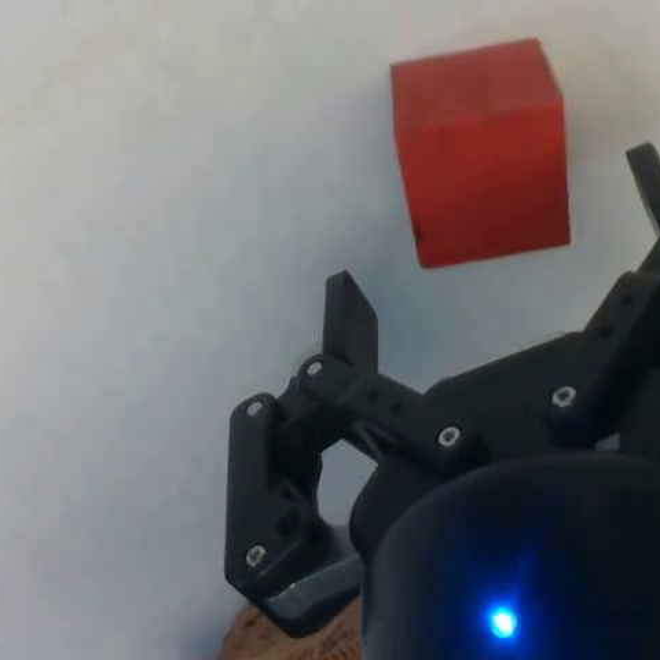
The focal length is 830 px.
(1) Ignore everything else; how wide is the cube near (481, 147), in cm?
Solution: 4.7 centimetres
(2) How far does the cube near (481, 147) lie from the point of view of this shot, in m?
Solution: 0.239 metres
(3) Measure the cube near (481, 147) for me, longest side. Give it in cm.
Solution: 6.7 centimetres
